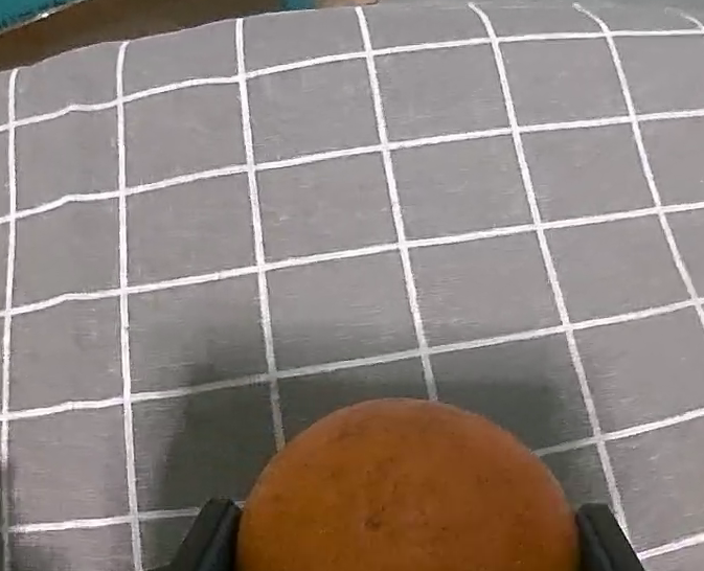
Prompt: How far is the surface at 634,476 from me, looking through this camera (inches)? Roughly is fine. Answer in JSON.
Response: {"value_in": 6}

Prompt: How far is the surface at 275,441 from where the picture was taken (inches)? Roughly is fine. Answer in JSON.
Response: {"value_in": 6}

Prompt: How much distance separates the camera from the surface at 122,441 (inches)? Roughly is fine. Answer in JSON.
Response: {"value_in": 6}

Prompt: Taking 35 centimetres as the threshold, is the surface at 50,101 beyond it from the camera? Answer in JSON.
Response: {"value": false}

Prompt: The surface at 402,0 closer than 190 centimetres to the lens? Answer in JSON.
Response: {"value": true}

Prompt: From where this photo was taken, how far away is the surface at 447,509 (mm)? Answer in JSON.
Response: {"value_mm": 89}

